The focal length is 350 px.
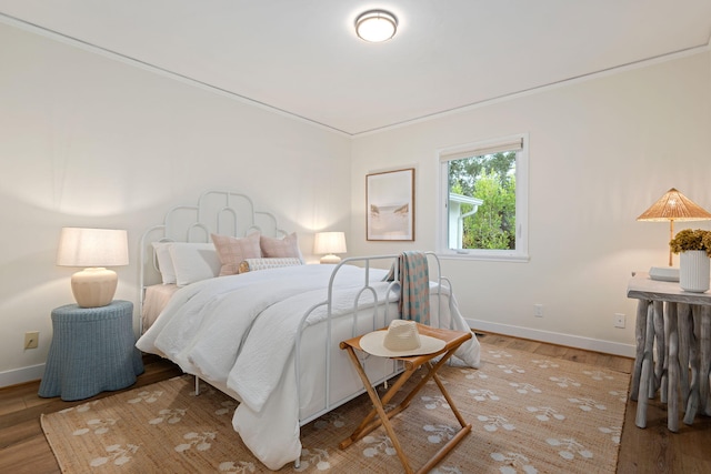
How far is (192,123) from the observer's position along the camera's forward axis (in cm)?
329

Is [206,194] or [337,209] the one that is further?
[337,209]

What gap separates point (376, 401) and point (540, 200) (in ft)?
8.89

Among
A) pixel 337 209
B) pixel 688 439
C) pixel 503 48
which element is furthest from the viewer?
pixel 337 209

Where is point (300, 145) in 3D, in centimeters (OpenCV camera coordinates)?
(-67, -111, 429)

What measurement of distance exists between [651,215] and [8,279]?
171 inches

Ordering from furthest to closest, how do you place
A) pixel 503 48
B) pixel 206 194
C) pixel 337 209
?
pixel 337 209 > pixel 206 194 > pixel 503 48

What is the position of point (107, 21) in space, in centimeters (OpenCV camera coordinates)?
(-168, -146, 239)

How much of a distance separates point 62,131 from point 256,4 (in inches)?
66.5

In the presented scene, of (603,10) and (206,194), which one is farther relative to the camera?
(206,194)

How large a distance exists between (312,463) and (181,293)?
1.33 metres

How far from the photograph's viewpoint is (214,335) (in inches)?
71.3

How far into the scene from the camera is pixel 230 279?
2312mm

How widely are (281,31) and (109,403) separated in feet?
8.76

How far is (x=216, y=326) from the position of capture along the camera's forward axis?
1.85 metres

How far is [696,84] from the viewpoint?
2.70 meters

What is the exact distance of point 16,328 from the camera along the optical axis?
239cm

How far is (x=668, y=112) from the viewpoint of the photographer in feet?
9.16

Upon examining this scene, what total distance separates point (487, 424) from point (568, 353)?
1.63 meters

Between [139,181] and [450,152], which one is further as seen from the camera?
[450,152]

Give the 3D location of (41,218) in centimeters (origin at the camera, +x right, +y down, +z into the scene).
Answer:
(-220, -13, 247)

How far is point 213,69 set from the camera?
10.0 feet

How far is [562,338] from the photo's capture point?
10.7 ft
